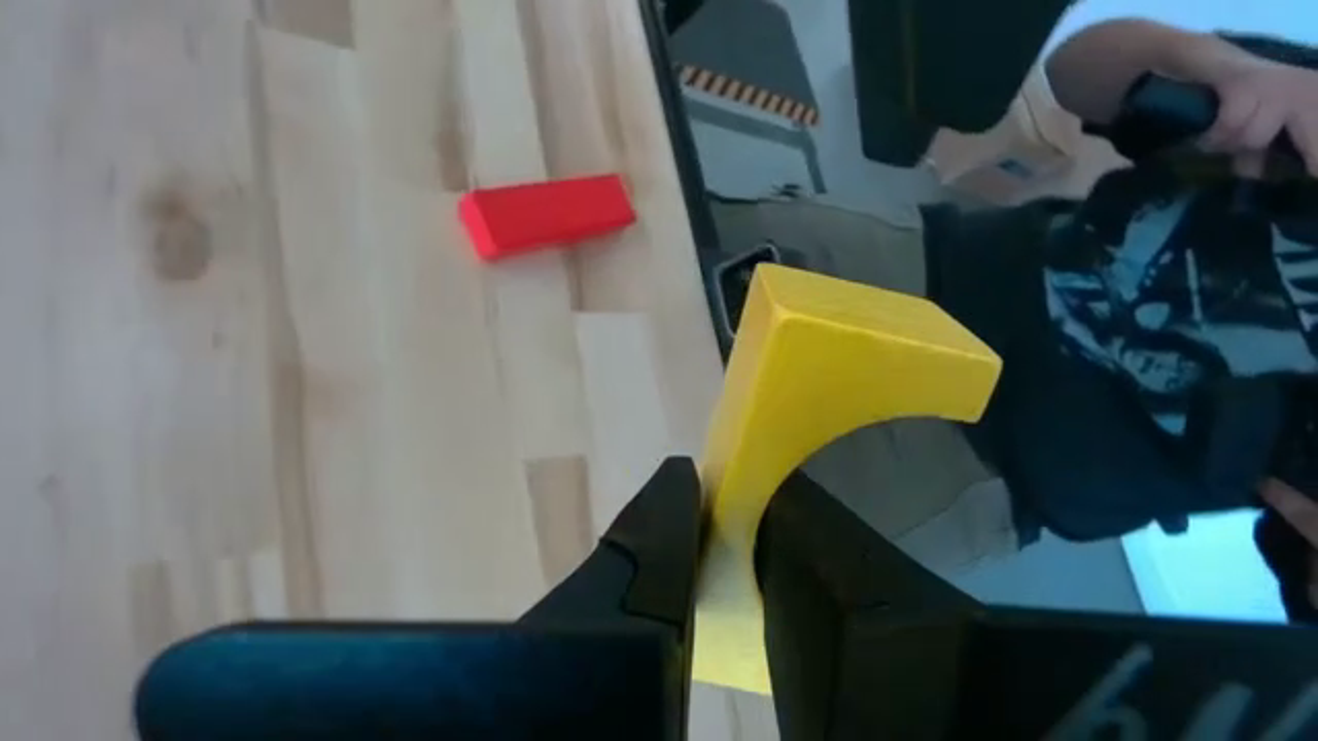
Q: Sliding the red block @ (532, 217) away from the yellow arch block @ (853, 357)? Push it left or right, as the camera sees it?
A: left
Q: If both were identical tools, which would look larger to this wrist camera, the yellow arch block @ (853, 357) or the red block @ (532, 217)?
A: the yellow arch block
Q: If the image is covered over from the bottom upward, is the yellow arch block @ (853, 357) hidden before the red block @ (532, 217)?
A: yes
Q: Sorting the red block @ (532, 217) and the yellow arch block @ (853, 357) by pixel row counted from the top, largest first, which ends up first in the list: the yellow arch block @ (853, 357) or the red block @ (532, 217)?
A: the yellow arch block
Q: After a horizontal flip of the picture, which one should I tell a viewer is the leftmost, the yellow arch block @ (853, 357) or the red block @ (532, 217)?
A: the yellow arch block
Q: With only the camera's flash as light, would the yellow arch block @ (853, 357) receive more flash light than the red block @ (532, 217)?
A: yes
